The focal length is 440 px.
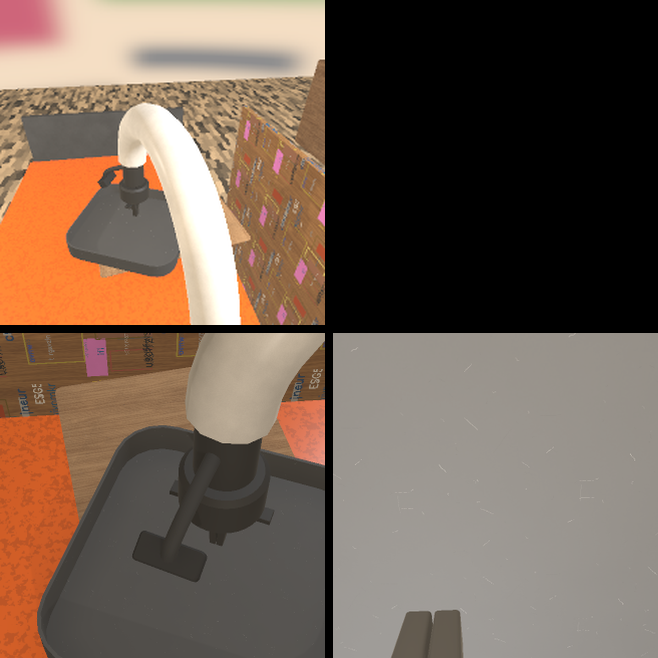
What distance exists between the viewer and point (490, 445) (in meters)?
0.145

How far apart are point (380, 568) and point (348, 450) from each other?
1.95 inches

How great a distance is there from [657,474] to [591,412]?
0.110 ft

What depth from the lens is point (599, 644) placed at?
7.42 inches

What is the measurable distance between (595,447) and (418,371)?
2.45 inches

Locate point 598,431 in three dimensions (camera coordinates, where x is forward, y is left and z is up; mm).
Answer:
(142, -34, 21)

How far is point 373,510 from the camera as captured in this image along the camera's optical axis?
0.157m

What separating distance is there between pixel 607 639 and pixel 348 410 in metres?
0.139

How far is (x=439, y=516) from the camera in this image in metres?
0.159

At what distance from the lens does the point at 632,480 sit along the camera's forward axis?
0.150 m

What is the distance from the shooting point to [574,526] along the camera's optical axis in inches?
6.29

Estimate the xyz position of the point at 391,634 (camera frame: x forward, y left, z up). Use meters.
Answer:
(0.187, 0.044, -0.059)

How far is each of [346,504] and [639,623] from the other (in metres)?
0.128

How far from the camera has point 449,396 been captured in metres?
0.137

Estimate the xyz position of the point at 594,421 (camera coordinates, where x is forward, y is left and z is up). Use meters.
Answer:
(0.141, -0.032, 0.024)

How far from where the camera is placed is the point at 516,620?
182 mm

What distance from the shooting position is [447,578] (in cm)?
17.2
